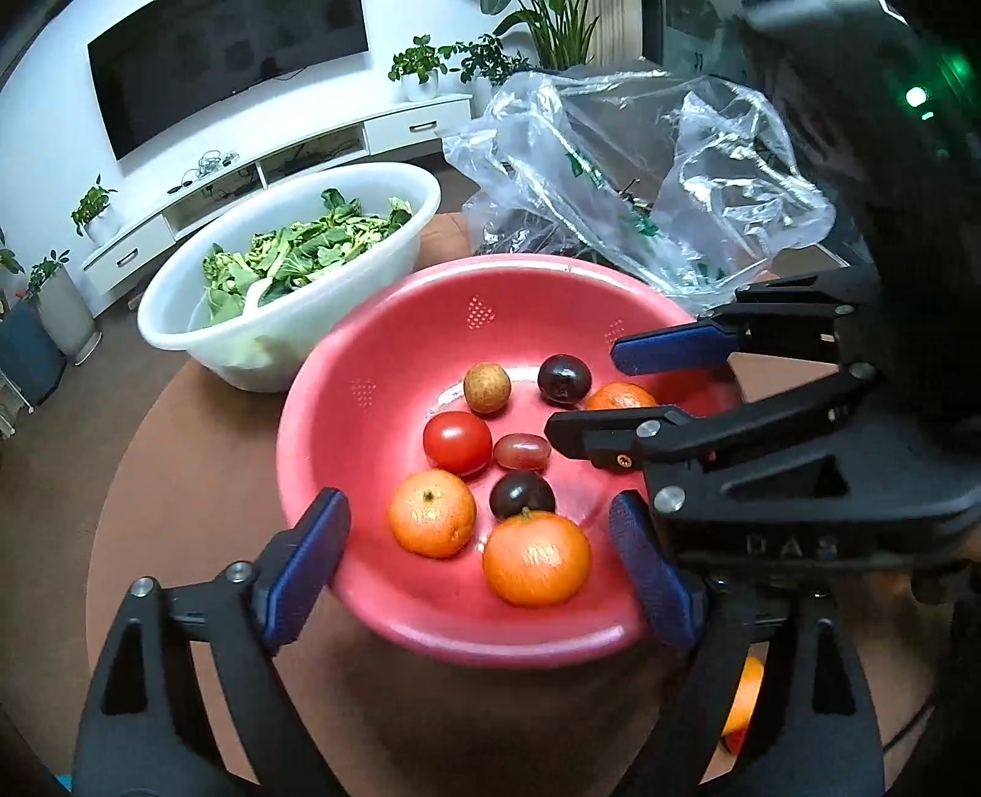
[request] What is the camera-frame offset (left/right, up/down, forward/back) of the smooth orange at column 536, row 557 relative to the dull yellowish fruit at column 485, row 383? Report lengths in millimetres.
[reply] 16 mm right, 60 mm down, 74 mm back
[request] Regarding the picture, is the smooth orange at column 536, row 557 down or up from the red bowl at column 393, row 363?
[reply] down
[request] Is the red bowl at column 393, row 363 a place that the smooth orange at column 536, row 557 reaches by moving closer to the camera or farther from the camera?
[reply] farther
